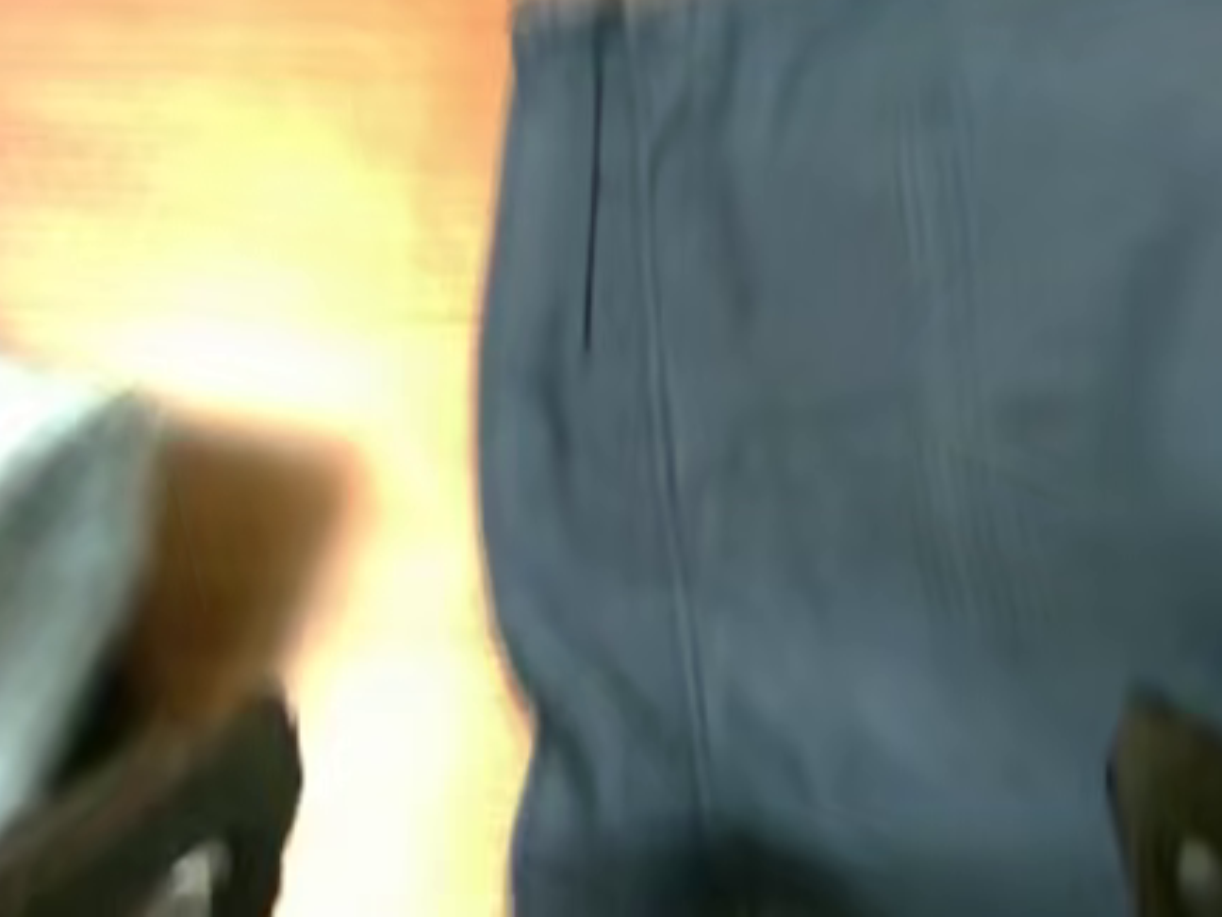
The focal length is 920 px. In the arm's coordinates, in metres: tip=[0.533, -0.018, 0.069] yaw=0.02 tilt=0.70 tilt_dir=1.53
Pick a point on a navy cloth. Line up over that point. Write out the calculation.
Navy cloth: at (1045, 380)
Where the gripper would land: (685, 690)
Error right in the picture ≈ 0.076 m
Error up in the picture ≈ 0.063 m
Picture right, in the arm's axes = (cos(yaw), sin(yaw)) = (cos(0.02), sin(0.02)) = (1.000, 0.020)
Picture up, in the arm's axes = (-sin(yaw), cos(yaw)) = (-0.020, 1.000)
Move = error right × picture right + error up × picture up = 0.076 × (1.000, 0.020) + 0.063 × (-0.020, 1.000) = (0.075, 0.065) m
New position = tip + move = (0.533, -0.018) + (0.075, 0.065) = (0.608, 0.047) m
Distance to move = √(0.075² + 0.065²) = 0.099 m
Lined up before moving (within 0.02 m)? 0.099 ≥ 0.02, so no
